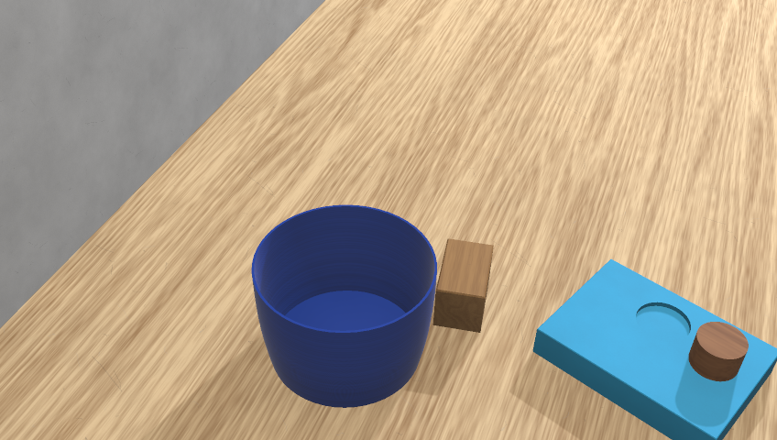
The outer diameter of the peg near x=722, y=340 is 31mm.
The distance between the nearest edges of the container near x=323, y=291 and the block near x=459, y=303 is 7mm.
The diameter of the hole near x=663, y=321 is 36mm.
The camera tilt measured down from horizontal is 40 degrees.
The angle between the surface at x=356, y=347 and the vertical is 1 degree.
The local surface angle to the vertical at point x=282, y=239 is 1 degree.
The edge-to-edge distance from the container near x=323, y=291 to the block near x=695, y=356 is 72mm.
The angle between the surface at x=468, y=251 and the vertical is 90 degrees.
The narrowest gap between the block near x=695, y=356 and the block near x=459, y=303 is 38mm.
